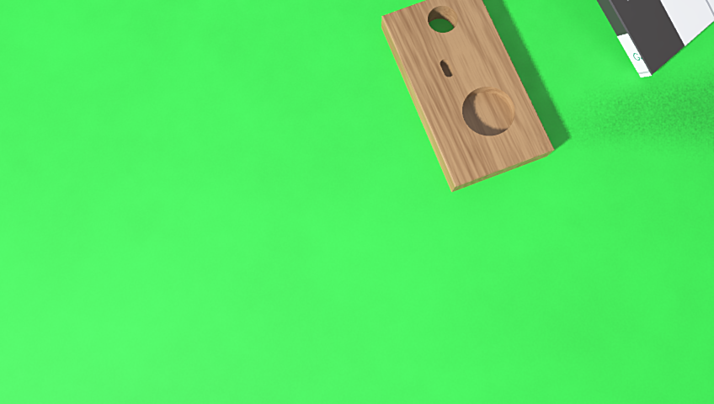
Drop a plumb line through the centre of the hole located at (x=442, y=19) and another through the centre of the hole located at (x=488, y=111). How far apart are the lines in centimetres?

about 4.7 cm

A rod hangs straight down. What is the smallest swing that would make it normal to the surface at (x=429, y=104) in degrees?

about 0°

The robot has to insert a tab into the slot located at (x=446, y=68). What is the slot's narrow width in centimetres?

about 0.4 cm

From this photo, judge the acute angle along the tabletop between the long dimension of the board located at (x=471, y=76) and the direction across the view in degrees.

about 70°

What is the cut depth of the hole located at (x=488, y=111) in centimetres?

about 0.6 cm

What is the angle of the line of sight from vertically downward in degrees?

about 12°

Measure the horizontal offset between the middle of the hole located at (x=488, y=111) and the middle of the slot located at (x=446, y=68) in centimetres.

about 2.6 cm

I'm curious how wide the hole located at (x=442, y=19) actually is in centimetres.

about 1.3 cm

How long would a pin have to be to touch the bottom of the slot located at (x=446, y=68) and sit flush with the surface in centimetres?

about 0.6 cm

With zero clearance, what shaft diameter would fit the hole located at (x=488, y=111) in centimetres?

about 2.2 cm

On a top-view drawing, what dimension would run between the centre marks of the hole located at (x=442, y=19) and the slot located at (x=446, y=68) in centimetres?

about 2.4 cm

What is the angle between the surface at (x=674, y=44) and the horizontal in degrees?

about 24°

